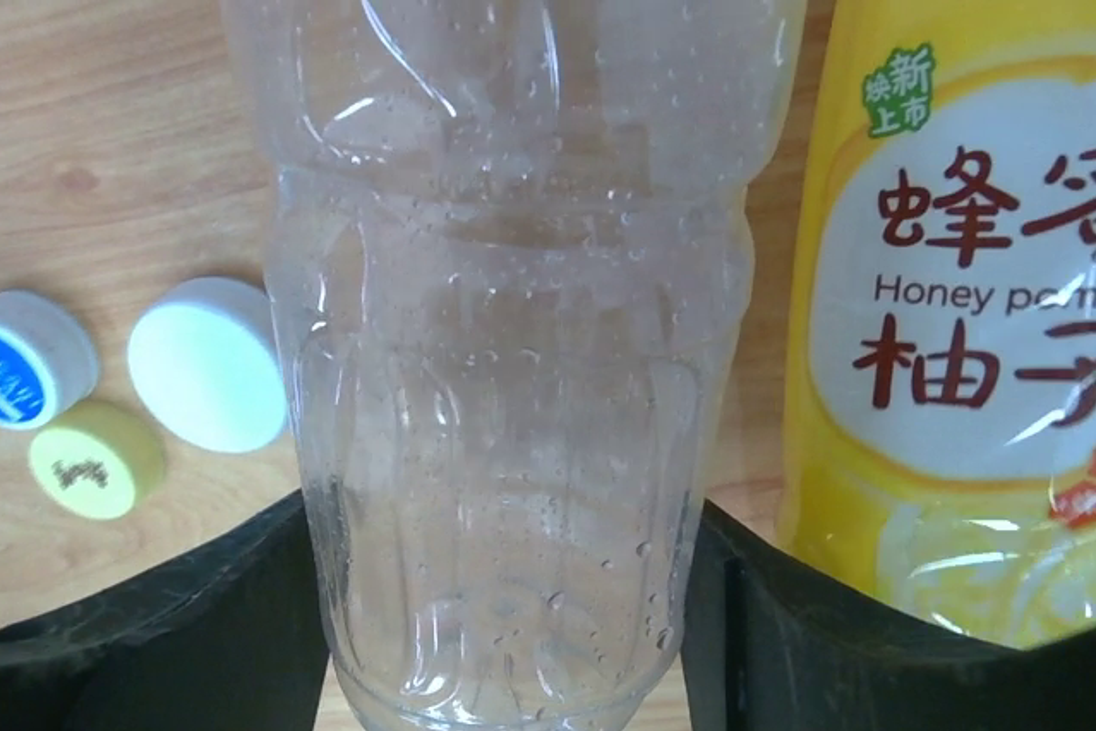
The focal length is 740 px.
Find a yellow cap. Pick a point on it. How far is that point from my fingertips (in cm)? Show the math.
Where the fingertips would meet: at (506, 497), depth: about 14.9 cm
Yellow cap: at (96, 453), depth: about 18.1 cm
Forward = object depth - fingertip depth = 18.1 - 14.9 = 3.2 cm
Right of the fingertips: about -10.3 cm
Down from the fingertips: about -0.7 cm
Distance = sqrt(forward^2 + right^2 + down^2) = sqrt(3.2^2 + (-10.3)^2 + (-0.7)^2) = 10.8 cm
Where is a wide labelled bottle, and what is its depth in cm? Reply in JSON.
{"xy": [520, 144], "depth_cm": 10.9}
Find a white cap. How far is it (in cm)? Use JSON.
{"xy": [16, 359], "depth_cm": 16.5}
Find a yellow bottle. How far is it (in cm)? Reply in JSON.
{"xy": [1031, 347], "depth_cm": 9.4}
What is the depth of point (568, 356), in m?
0.106
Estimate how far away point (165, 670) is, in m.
0.077
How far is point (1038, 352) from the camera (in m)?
0.094
